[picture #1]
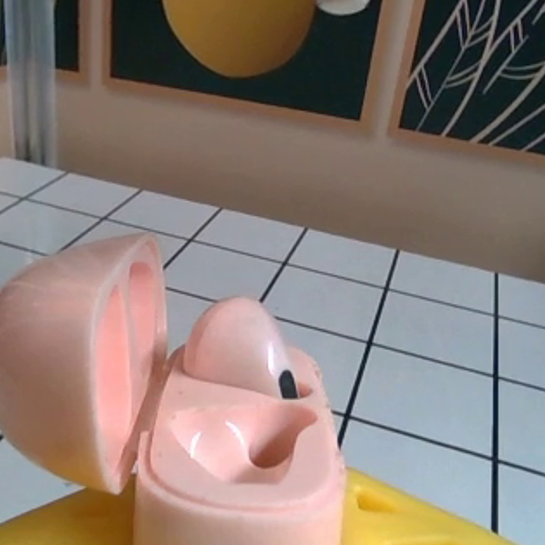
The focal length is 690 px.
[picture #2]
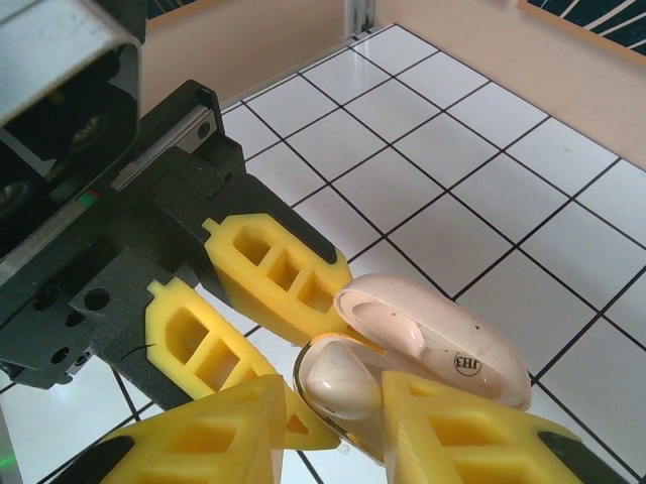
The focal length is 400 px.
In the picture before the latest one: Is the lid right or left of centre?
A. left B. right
A
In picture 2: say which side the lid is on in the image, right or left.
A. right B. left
A
